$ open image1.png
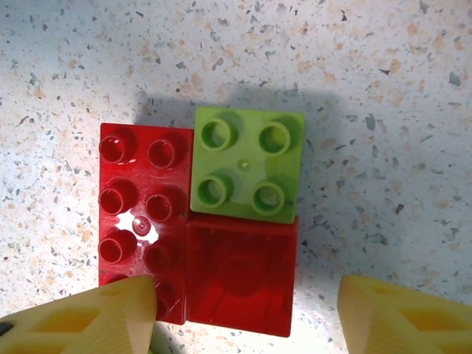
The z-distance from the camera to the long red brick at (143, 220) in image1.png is ten centimetres.
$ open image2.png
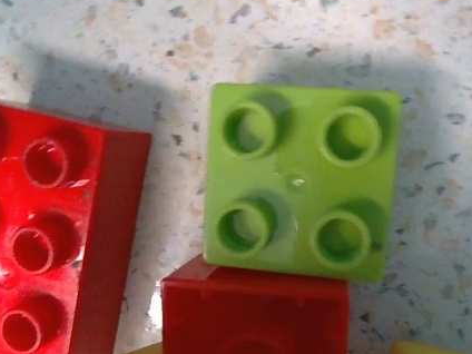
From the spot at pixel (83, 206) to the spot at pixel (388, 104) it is six centimetres.
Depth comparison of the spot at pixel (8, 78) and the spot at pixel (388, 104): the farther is the spot at pixel (8, 78).
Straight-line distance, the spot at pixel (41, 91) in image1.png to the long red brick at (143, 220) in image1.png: seven centimetres.
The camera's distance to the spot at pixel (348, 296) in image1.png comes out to eight centimetres.
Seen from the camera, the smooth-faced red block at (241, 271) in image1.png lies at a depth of nine centimetres.
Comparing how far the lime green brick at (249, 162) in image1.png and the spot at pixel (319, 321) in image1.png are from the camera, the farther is the spot at pixel (319, 321) in image1.png.
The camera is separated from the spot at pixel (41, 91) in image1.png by twelve centimetres.
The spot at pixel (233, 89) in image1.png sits eleven centimetres from the camera.
